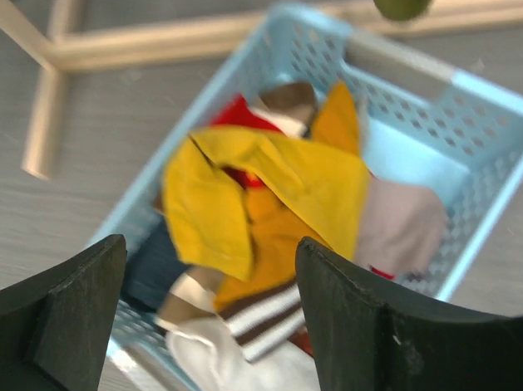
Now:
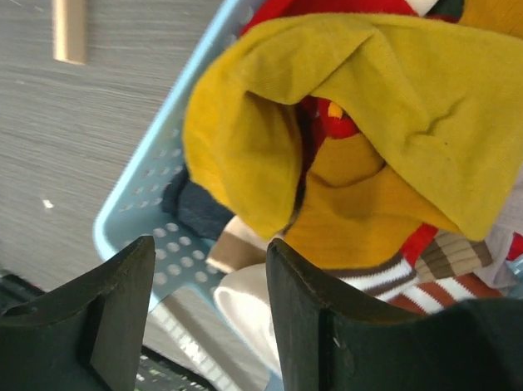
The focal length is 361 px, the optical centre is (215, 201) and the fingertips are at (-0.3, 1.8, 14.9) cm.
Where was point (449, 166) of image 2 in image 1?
[320, 211]
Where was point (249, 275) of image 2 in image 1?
[195, 324]
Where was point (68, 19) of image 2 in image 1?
[41, 142]
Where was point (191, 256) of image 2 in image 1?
[140, 325]
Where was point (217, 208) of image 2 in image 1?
[164, 277]
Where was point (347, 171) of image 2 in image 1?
[263, 212]
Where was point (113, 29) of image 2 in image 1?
[77, 153]
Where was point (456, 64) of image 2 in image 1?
[313, 161]
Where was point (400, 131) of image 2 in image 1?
[289, 190]
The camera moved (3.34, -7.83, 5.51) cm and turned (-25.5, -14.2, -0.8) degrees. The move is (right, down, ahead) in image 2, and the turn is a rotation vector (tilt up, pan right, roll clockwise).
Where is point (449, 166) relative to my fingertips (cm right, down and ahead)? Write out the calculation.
Match in image 1: (320, 211)
Lens distortion: small
Without the rotation = (320, 211) rotated by (25.5, 14.2, 0.8) degrees = (446, 33)
Disparity in y = 33 - 166 = -133 px
Pixels from centre = 33 - 201 = -168 px
Depth = (focal length * move down - pixels from centre * move ahead) / disparity = (361 * (-7.83) - (-168) * 5.51) / (-133) = (-2826.63 - (-925.68)) / (-133) = -1900.95 / (-133) = 14.3 cm
Right of the camera = (x - centre x) * depth / focal length = (449 - 215) * 14.3 / 361 = 9.3 cm
Down from the camera = (y - centre y) * depth / focal length = (166 - 201) * 14.3 / 361 = -1.4 cm
From the fingertips = (right, down, depth) - fingertips = (9.3, -1.4, 14.3) - (-0.3, 1.8, 14.9) = (9.6, -3.2, -0.6) cm
If I closed now, would that point be between the fingertips? no
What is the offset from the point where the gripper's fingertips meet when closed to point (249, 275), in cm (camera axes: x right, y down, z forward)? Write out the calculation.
Match in image 1: (195, 324)
Lens distortion: small
Without the rotation = (195, 324) rotated by (25.5, 14.2, 0.8) degrees = (285, 159)
Disparity in y = 159 - 275 = -116 px
Pixels from centre = 159 - 201 = -42 px
Depth = (focal length * move down - pixels from centre * move ahead) / disparity = (361 * (-7.83) - (-42) * 5.51) / (-116) = (-2826.63 - (-231.42)) / (-116) = -2595.21 / (-116) = 22.4 cm
Right of the camera = (x - centre x) * depth / focal length = (249 - 215) * 22.4 / 361 = 2.1 cm
Down from the camera = (y - centre y) * depth / focal length = (275 - 201) * 22.4 / 361 = 4.6 cm
From the fingertips = (right, down, depth) - fingertips = (2.1, 4.6, 22.4) - (-0.3, 1.8, 14.9) = (2.4, 2.8, 7.5) cm
If I closed now, would that point be between the fingertips? no
